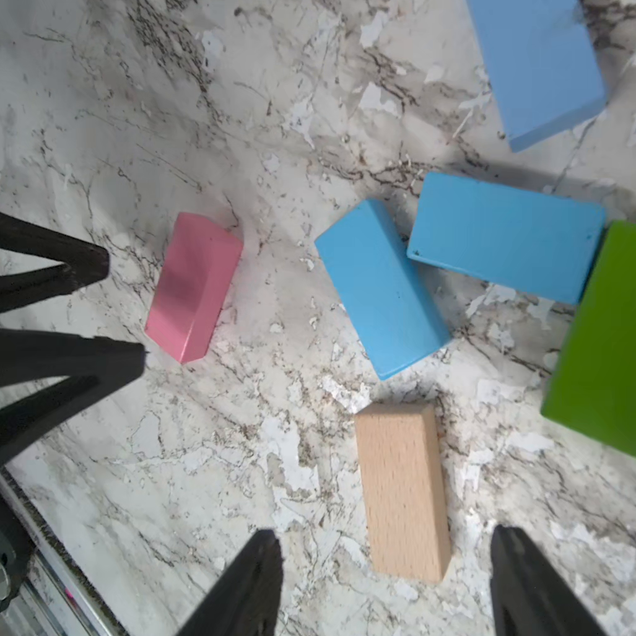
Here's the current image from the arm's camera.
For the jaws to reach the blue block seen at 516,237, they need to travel 0.043 m to the right, 0.050 m up and 0.068 m forward.
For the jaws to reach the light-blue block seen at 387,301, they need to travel 0.003 m to the right, 0.024 m up and 0.077 m forward.
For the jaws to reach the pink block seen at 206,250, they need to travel 0.076 m to the left, 0.031 m up and 0.112 m forward.
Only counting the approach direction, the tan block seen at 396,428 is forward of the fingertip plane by 0.061 m.
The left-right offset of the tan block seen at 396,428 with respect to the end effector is 0.006 m to the right.
